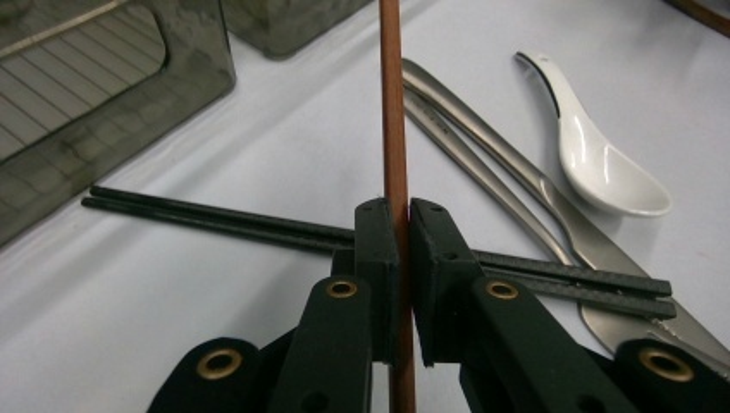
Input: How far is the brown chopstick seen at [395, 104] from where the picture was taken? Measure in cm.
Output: 11.0 cm
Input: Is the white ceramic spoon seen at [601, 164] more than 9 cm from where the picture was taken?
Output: Yes
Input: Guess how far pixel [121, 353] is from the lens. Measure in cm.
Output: 12.3 cm
